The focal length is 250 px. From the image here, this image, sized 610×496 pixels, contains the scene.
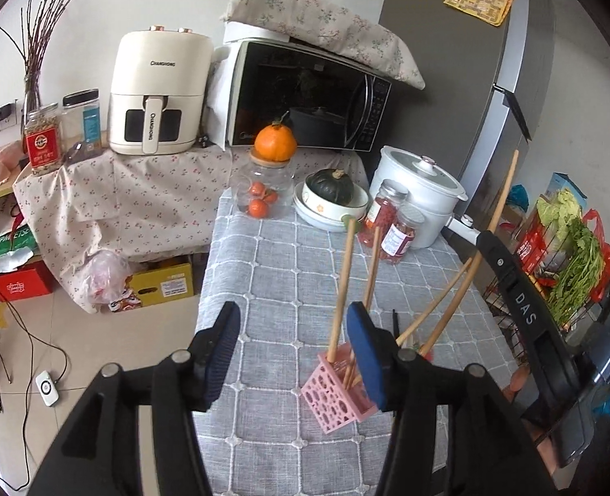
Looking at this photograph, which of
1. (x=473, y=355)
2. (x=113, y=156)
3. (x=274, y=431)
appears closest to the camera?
(x=274, y=431)

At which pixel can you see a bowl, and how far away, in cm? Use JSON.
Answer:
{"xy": [332, 211], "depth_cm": 49.7}

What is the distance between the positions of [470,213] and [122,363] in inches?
44.92

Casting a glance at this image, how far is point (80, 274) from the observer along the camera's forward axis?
44.7 centimetres

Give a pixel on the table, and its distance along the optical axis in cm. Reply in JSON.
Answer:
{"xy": [287, 274], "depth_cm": 41.6}

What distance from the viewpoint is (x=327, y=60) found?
0.459 meters

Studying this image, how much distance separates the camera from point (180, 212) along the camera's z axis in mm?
563

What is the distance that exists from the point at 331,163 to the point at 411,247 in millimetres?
348

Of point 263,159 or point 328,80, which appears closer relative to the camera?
point 263,159

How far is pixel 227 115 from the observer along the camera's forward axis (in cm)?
46.5

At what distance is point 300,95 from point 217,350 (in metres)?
0.567

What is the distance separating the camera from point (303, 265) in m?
0.442

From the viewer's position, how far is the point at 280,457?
7.76 inches

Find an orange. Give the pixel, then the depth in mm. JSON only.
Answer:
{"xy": [275, 143], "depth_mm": 425}

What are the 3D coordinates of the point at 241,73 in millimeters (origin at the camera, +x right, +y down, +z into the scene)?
(-122, -344, 396)

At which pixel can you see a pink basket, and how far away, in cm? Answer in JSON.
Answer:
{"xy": [336, 396], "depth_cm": 20.3}

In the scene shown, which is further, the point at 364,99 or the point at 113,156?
the point at 364,99

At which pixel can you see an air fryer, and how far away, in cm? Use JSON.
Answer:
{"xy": [157, 94], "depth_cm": 36.8}

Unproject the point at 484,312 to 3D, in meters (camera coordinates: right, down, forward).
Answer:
(0.416, 0.149, 0.455)

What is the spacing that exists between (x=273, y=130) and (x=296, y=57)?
19.6cm

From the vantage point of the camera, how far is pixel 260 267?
16.14 inches

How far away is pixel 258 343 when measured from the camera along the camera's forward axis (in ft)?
1.013

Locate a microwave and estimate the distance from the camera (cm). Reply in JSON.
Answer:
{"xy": [304, 106], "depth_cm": 52.6}
